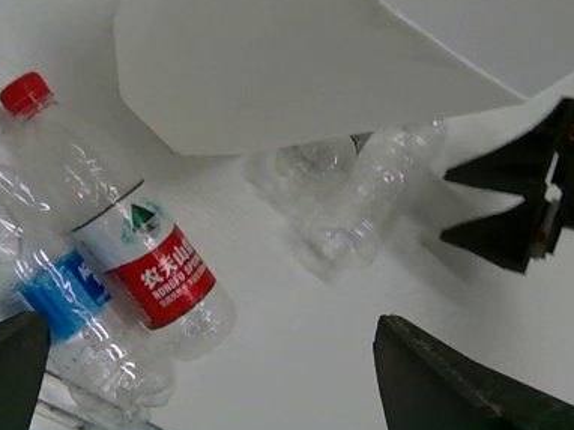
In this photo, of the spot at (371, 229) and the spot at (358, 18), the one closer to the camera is the spot at (358, 18).
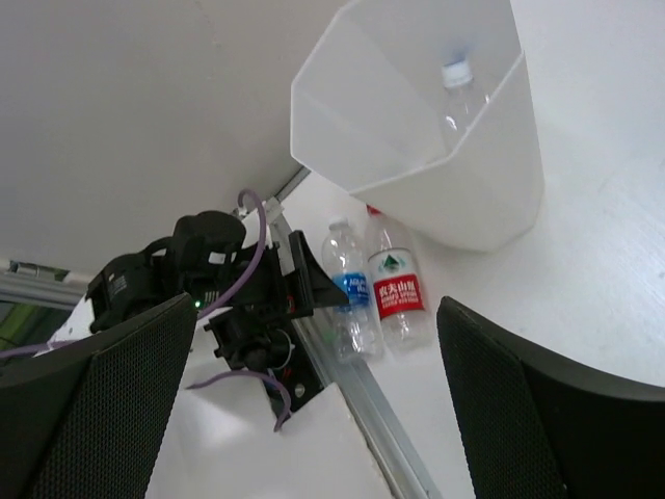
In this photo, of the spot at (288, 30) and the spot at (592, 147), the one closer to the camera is the spot at (592, 147).
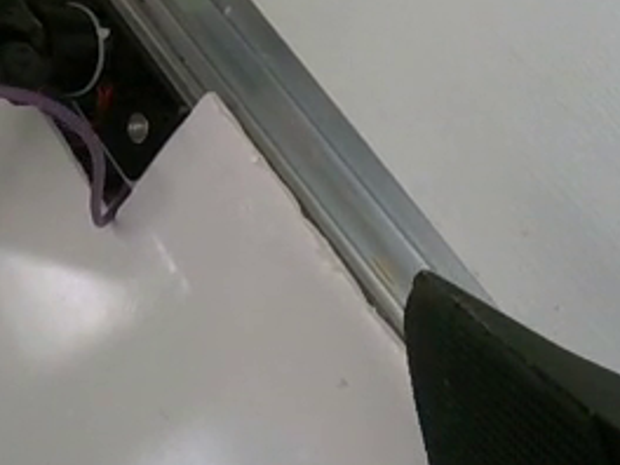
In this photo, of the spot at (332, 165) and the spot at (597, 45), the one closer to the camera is the spot at (597, 45).
